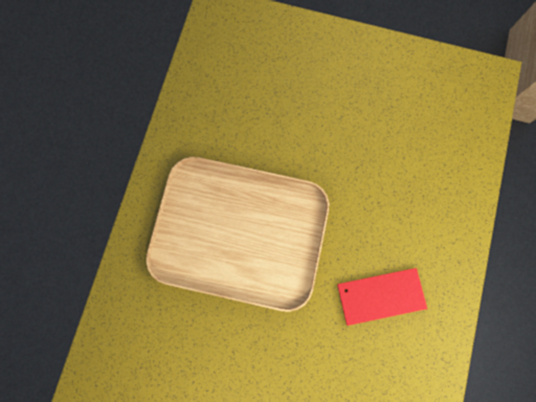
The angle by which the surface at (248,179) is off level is 0 degrees.
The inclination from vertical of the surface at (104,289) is 90 degrees.
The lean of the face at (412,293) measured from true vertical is 90 degrees.
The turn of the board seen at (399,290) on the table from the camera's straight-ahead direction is 78 degrees.
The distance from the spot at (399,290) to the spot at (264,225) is 28.2 cm.
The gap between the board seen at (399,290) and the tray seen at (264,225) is 4.4 cm.
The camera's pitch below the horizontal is 78 degrees.
